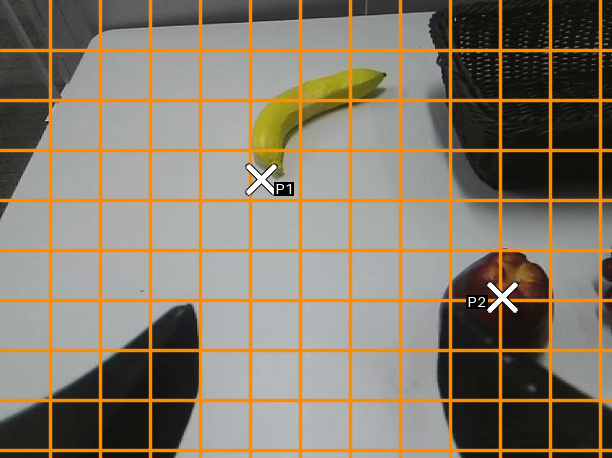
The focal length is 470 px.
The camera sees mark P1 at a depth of 0.464 metres.
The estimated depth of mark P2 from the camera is 0.298 metres.
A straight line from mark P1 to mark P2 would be 0.253 metres long.
